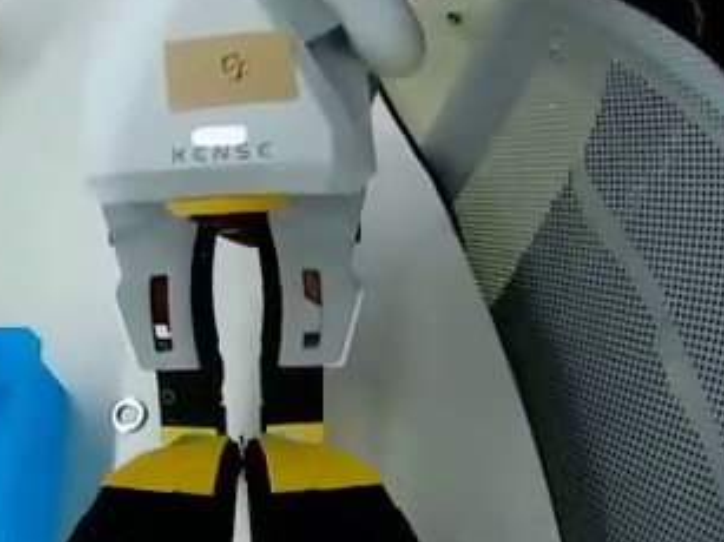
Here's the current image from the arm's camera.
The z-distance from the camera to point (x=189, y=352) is 15.8 centimetres.
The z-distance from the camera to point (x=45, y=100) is 40.3 centimetres.
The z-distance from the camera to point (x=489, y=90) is 31.5 centimetres.
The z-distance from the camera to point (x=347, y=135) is 9.8 centimetres.
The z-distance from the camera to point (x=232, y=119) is 8.6 centimetres.
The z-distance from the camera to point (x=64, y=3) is 58.5 centimetres.
